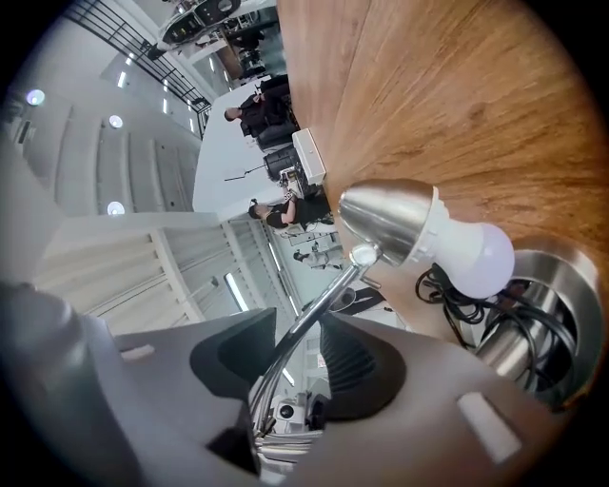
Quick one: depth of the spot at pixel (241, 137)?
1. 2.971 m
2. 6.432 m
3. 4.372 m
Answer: 1.
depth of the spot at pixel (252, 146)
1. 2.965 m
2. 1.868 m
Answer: 1.
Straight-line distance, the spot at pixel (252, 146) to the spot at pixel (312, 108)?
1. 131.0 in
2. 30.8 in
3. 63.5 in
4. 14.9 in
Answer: 1.
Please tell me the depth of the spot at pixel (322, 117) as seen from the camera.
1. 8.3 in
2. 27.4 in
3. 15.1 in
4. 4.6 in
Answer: 3.
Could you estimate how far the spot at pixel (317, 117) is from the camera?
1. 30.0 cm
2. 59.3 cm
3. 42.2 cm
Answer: 3.
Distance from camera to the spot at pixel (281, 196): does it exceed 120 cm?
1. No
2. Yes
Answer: 2.
